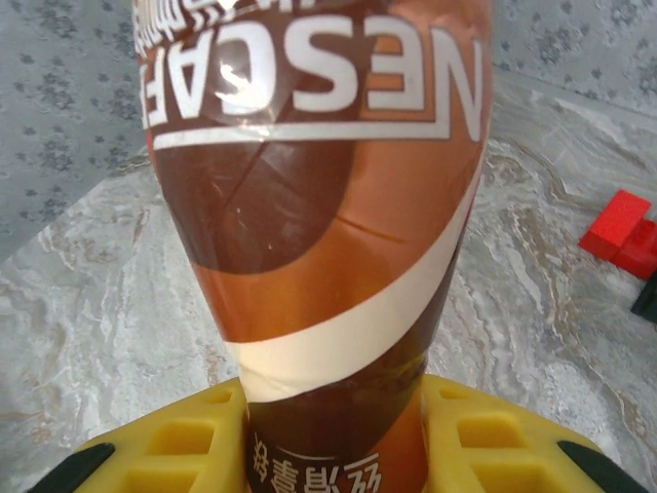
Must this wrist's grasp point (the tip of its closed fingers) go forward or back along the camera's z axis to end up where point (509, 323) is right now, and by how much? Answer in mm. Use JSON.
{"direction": "forward", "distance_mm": 270}

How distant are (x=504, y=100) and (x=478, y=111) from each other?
51.3cm

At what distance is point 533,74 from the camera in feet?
1.728

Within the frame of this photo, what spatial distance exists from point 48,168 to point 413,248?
2.108 feet

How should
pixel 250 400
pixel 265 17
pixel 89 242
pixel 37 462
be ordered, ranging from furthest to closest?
pixel 89 242 → pixel 37 462 → pixel 250 400 → pixel 265 17

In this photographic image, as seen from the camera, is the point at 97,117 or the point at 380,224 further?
the point at 97,117

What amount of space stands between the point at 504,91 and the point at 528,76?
0.055m

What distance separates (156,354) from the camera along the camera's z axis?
406 millimetres

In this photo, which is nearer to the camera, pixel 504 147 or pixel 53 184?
pixel 504 147

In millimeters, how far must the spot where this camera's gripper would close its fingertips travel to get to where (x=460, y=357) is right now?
293

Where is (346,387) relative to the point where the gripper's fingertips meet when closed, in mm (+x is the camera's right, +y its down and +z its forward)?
(1, -15, -35)

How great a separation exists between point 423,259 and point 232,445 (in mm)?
42

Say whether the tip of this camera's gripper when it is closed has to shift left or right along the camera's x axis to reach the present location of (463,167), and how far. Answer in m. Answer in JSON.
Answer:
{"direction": "right", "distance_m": 0.018}

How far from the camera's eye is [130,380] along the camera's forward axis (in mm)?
397

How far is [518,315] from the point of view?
14.37 inches

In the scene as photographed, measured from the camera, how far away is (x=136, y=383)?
39.5cm

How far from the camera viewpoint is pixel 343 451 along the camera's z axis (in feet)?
0.201

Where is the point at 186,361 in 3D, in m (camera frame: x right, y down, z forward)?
(-0.143, 0.114, 0.397)

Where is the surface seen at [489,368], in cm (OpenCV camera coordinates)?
(13.9, 10.6, 34.7)

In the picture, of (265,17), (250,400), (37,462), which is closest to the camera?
(265,17)

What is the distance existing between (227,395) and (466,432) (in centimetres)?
4.6

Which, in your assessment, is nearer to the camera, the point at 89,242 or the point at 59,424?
the point at 59,424

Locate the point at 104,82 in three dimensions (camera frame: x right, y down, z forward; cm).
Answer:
(-30.9, -22.5, 54.4)

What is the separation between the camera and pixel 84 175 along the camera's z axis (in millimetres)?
590

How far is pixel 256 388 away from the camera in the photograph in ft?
0.204

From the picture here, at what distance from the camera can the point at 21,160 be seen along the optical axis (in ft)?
1.693

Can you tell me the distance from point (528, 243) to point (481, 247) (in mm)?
45
